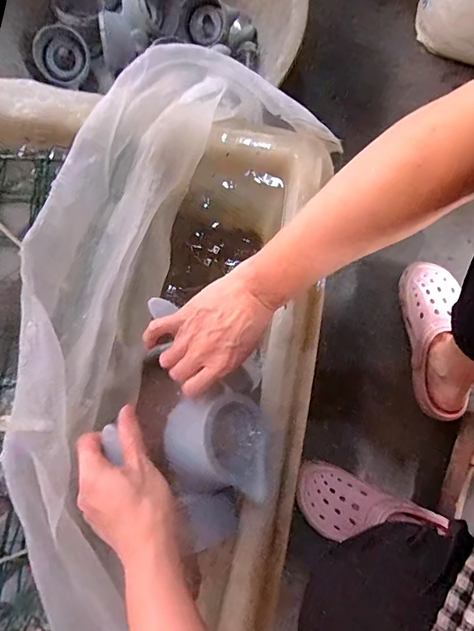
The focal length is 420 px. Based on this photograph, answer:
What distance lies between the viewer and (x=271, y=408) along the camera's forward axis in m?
0.48

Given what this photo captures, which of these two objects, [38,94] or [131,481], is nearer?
[131,481]

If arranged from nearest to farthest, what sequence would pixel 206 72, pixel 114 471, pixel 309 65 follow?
pixel 114 471 → pixel 206 72 → pixel 309 65

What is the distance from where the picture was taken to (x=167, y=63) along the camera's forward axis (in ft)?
1.57

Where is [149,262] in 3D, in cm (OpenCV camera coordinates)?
(-10.4, -6.3, 50.1)

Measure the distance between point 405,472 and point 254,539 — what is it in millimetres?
343

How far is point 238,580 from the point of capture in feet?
1.42

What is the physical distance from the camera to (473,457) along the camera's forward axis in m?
0.66

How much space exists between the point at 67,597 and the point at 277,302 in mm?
302

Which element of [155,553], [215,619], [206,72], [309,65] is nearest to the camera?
[155,553]

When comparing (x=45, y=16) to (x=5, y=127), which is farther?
(x=45, y=16)

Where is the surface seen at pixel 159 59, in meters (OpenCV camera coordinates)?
(-0.087, -0.288, 0.474)

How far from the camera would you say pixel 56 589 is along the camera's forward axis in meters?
0.34

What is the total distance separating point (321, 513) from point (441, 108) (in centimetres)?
57.0

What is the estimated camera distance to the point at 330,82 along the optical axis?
0.98 m

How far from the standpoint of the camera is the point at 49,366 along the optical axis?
0.38 m

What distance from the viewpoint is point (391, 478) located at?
2.196 feet

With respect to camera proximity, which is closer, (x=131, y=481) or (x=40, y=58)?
(x=131, y=481)

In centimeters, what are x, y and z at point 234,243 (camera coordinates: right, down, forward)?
(-0.3, -10.2, 59.4)

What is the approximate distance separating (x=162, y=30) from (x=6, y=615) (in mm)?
946

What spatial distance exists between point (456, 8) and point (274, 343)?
0.71m

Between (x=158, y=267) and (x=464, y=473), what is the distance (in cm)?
56.5

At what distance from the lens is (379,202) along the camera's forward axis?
0.31 metres
